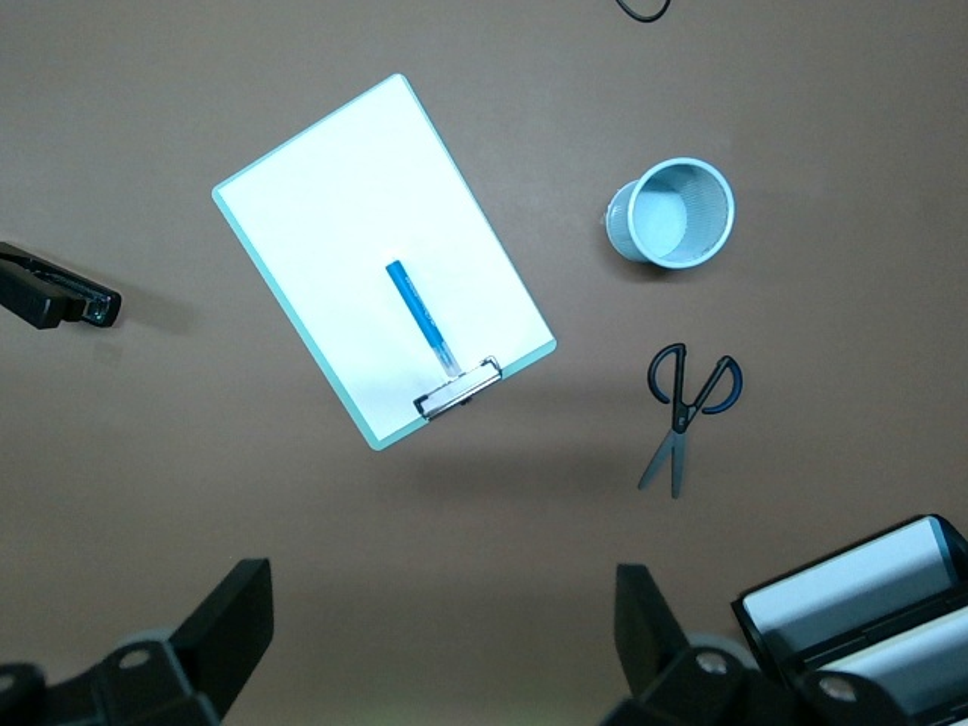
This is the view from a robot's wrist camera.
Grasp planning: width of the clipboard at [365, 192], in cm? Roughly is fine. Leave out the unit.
22
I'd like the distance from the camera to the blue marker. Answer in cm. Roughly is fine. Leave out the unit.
58
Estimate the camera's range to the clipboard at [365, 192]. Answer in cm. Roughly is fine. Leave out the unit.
58
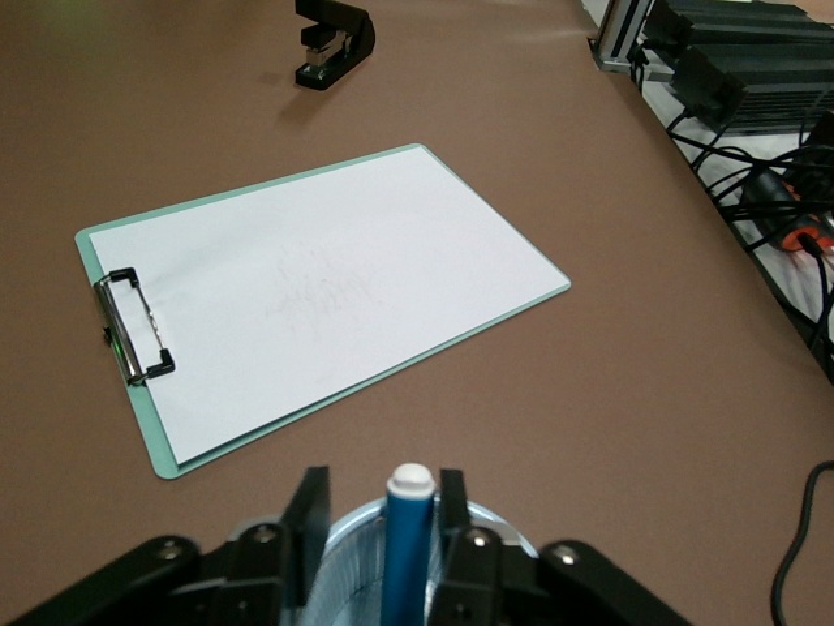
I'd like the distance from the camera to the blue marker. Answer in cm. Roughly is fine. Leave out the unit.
15
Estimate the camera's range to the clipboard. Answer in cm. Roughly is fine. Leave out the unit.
35
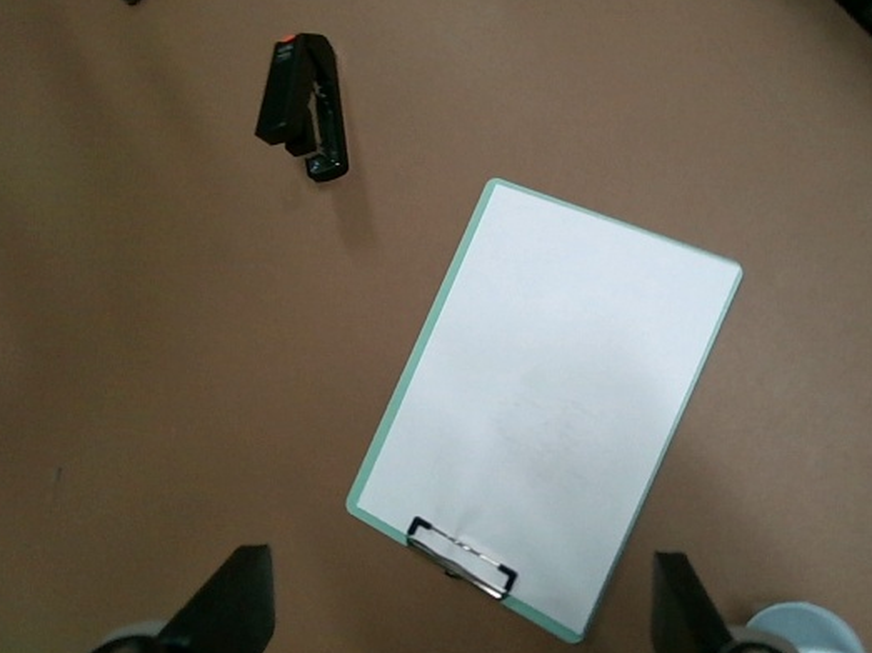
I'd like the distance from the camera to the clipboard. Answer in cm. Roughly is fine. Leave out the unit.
51
